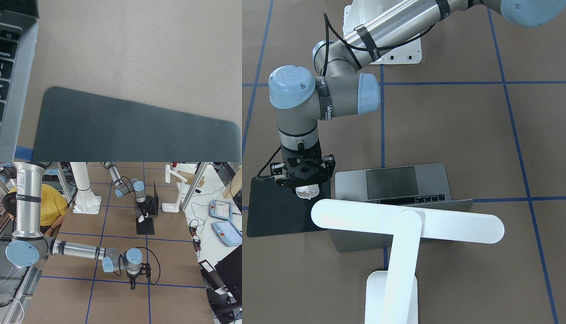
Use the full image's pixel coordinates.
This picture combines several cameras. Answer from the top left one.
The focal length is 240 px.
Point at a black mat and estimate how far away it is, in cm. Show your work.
Position in the image: (141, 137)
Opposite edges: (32, 156), (240, 156)
Apparent size = 240 - 32 = 208 px
Actual size ≈ 20.8 cm
Depth = focal length · actual size / apparent size = 240 · 20.8 / 208 = 24.0 cm
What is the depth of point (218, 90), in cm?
25.7
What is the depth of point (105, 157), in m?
0.219
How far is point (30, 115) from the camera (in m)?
0.216
